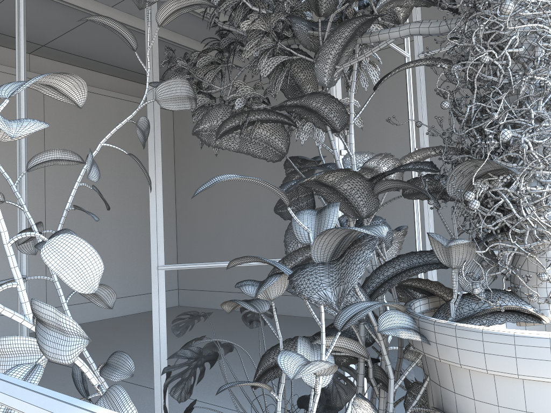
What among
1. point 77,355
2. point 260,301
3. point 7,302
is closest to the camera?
point 77,355

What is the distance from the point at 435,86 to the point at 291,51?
5300mm

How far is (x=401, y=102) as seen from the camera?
6398 mm

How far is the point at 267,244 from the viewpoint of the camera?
7771 millimetres

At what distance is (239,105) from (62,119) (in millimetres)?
7075

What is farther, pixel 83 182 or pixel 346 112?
pixel 83 182

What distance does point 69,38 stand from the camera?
714cm

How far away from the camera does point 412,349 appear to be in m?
1.53

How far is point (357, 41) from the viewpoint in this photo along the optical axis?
1307 millimetres

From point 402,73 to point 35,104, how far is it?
5389mm

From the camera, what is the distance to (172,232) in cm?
908

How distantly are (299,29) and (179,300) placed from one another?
824 cm

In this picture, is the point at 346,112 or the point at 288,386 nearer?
the point at 346,112

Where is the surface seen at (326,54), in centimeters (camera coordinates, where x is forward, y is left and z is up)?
(127, -14, 40)

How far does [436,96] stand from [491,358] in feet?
19.1

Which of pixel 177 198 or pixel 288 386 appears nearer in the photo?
pixel 288 386

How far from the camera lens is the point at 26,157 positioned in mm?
1617

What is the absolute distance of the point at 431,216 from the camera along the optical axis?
265 centimetres

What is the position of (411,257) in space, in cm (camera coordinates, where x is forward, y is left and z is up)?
(117, -34, -12)

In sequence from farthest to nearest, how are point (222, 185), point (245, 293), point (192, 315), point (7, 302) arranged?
point (222, 185) → point (7, 302) → point (192, 315) → point (245, 293)

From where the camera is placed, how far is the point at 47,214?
7225 mm

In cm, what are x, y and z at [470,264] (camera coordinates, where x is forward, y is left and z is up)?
(101, -41, -12)

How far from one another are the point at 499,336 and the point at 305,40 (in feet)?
3.11
